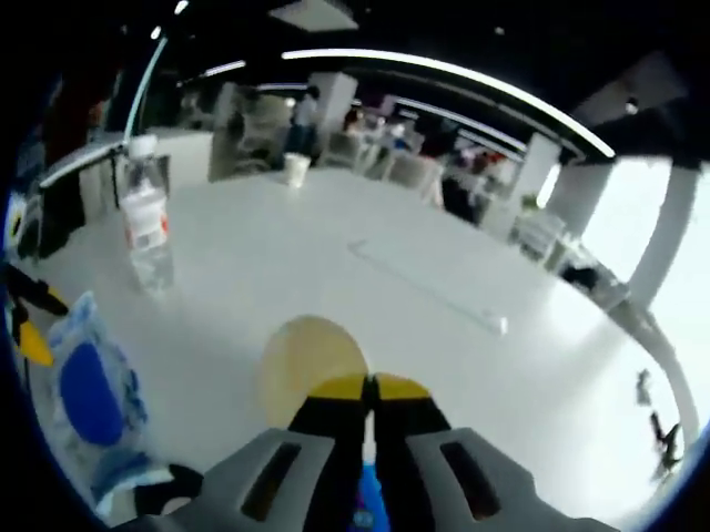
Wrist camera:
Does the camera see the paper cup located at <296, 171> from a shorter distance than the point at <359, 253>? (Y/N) N.
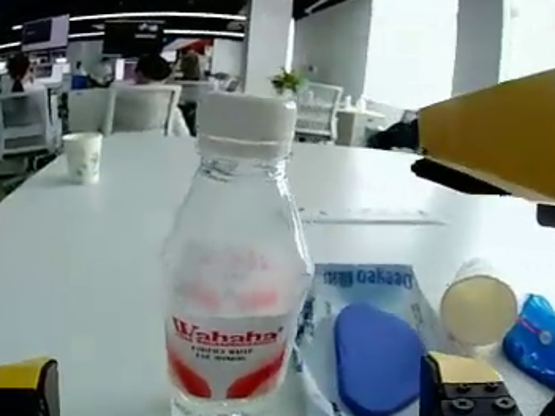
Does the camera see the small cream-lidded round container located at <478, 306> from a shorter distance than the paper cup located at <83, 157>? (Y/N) Y.
